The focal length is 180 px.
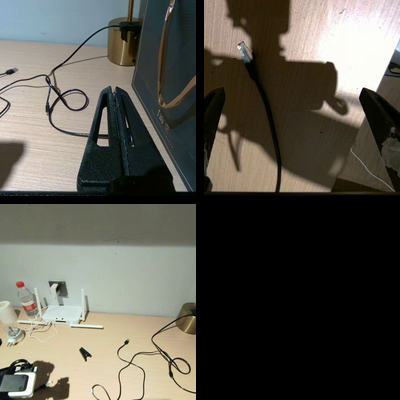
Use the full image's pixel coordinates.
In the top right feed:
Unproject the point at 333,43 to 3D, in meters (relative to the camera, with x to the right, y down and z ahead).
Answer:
(0.034, -0.062, 0.208)

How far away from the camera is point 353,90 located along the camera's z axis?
225mm

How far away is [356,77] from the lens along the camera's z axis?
0.721 ft

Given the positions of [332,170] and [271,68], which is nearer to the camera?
[271,68]

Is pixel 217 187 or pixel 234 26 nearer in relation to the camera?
pixel 234 26

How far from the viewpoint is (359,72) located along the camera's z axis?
0.217 metres

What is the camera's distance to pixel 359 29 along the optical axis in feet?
0.660

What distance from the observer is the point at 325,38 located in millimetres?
207

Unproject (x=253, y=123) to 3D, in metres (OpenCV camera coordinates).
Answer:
(-0.071, 0.038, 0.254)

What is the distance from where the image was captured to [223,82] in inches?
9.18

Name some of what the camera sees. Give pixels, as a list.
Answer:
- ethernet cable (267,109)

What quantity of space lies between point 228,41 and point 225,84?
5.7 cm

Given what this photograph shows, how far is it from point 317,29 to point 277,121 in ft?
0.424

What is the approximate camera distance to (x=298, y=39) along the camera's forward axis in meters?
0.210

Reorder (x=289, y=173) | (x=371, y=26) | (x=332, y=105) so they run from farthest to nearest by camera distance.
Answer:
(x=289, y=173) > (x=332, y=105) > (x=371, y=26)

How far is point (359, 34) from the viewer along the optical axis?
7.99 inches

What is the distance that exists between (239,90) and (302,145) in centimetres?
11.9

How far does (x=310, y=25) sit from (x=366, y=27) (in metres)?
0.060
